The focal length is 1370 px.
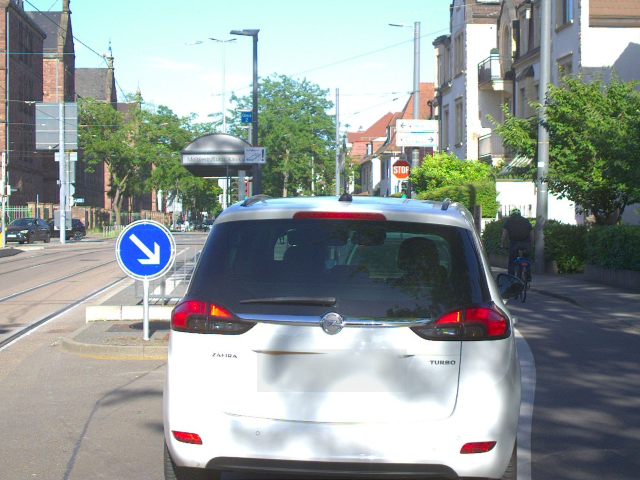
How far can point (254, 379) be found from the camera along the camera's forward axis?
255 inches

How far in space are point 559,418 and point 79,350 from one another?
592 cm

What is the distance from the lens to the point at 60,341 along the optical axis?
642 inches

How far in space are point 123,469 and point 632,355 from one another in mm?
8986

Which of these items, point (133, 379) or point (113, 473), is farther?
point (133, 379)

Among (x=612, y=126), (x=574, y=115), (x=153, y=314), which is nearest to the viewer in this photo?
(x=153, y=314)

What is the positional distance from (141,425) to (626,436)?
3553mm

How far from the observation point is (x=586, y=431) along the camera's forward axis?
10.2 m

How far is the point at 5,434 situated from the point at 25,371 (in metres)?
3.91

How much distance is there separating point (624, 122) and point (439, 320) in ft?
82.1

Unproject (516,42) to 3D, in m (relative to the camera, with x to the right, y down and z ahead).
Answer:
(9.47, -9.44, 65.95)

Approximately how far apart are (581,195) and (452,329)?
31.7 metres

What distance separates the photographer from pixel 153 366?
13.8 metres

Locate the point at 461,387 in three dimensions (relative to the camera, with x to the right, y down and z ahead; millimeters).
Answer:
(662, 687, 6415)

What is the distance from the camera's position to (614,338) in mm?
17996

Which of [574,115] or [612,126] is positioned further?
[574,115]

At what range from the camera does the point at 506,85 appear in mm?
63666

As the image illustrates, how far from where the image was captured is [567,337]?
17.9 metres

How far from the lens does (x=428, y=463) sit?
6.30 meters

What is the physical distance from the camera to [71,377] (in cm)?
1295

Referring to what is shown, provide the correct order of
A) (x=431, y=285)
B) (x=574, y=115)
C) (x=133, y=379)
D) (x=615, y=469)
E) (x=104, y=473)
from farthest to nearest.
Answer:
(x=574, y=115)
(x=133, y=379)
(x=615, y=469)
(x=104, y=473)
(x=431, y=285)

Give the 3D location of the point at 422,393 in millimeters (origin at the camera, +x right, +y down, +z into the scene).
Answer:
(479, 709, 6396)
